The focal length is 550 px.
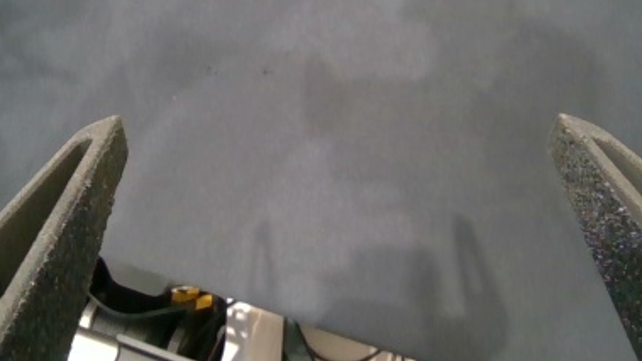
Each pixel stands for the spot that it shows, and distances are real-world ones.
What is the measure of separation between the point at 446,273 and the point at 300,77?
13.0 cm

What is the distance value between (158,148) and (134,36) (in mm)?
69

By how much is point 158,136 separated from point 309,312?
0.129 meters

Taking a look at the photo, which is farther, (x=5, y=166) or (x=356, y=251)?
(x=5, y=166)

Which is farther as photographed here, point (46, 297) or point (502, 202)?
point (502, 202)

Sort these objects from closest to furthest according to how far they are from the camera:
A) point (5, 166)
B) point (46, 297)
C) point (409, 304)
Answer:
point (46, 297)
point (409, 304)
point (5, 166)

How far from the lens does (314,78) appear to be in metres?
0.304

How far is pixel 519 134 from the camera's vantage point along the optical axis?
0.292 metres

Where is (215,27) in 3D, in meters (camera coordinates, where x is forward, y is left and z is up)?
(0.312, 0.061, 0.088)

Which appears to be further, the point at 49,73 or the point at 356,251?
the point at 49,73

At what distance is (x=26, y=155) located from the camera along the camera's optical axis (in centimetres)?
31.6

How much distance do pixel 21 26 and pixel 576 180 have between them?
32.8cm

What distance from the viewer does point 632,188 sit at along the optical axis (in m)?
0.102

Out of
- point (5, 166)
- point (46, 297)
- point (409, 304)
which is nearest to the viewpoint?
point (46, 297)

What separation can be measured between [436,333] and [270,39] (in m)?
0.181

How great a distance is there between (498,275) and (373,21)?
0.150m

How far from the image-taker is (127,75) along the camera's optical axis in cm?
31.4

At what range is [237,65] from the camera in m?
0.308

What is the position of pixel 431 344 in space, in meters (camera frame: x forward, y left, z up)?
(0.286, -0.055, -0.083)

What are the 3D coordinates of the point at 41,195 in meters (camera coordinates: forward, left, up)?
(0.093, 0.049, -0.003)

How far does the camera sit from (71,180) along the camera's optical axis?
0.322 ft

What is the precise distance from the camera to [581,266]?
28.3cm

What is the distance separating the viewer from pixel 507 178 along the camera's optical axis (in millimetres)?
290
